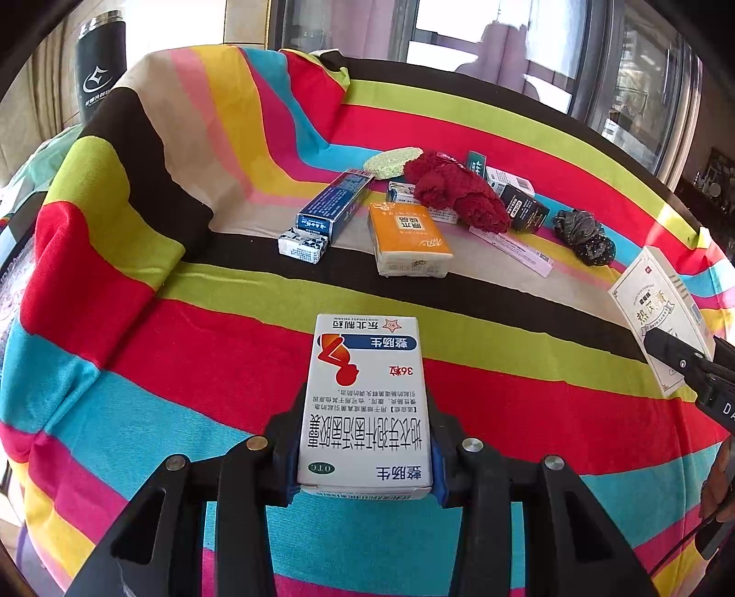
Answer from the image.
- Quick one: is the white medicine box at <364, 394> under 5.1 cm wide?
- Yes.
